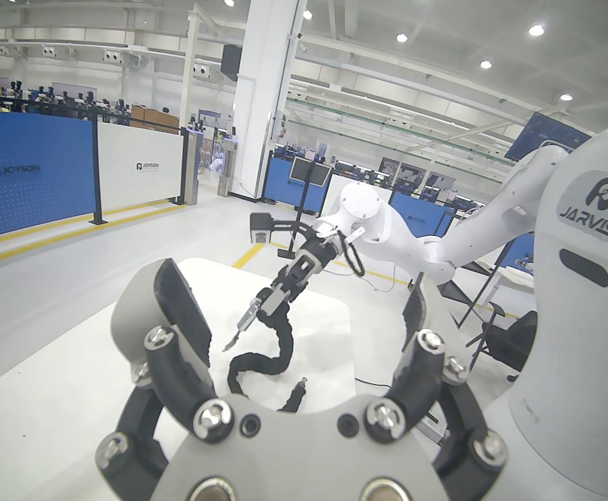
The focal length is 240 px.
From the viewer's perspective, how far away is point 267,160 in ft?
15.095

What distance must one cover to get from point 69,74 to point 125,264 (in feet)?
20.168

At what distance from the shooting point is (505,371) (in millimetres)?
1869

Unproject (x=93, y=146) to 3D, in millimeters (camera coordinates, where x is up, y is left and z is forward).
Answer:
(1054, 2124, 2242)

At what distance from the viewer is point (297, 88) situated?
18.075 ft

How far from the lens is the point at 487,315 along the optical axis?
2802 mm

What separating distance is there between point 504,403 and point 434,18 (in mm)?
5414

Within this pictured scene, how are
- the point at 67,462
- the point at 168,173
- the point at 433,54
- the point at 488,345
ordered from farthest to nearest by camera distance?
the point at 433,54, the point at 168,173, the point at 488,345, the point at 67,462

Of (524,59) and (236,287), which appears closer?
(236,287)

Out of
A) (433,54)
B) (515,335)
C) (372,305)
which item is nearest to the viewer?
(515,335)

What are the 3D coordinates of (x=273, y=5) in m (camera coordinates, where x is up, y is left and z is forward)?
(3.783, 0.468, 3.506)

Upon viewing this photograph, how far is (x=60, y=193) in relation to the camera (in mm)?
2066

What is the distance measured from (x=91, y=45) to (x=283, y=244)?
610.8 cm

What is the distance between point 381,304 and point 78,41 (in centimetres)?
784.1

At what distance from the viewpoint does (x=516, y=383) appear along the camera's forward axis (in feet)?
1.157

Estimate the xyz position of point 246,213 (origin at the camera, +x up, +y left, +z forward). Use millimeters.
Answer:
(620, 969, 3979)

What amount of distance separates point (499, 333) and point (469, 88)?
4.886 meters

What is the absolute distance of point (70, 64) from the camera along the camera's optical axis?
465.1 centimetres

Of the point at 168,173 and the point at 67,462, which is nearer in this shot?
the point at 67,462

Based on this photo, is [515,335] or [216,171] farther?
[216,171]

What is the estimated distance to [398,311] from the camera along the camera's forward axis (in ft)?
7.839

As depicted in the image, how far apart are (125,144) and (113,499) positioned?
3.333 metres

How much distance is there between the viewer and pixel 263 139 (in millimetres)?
4239
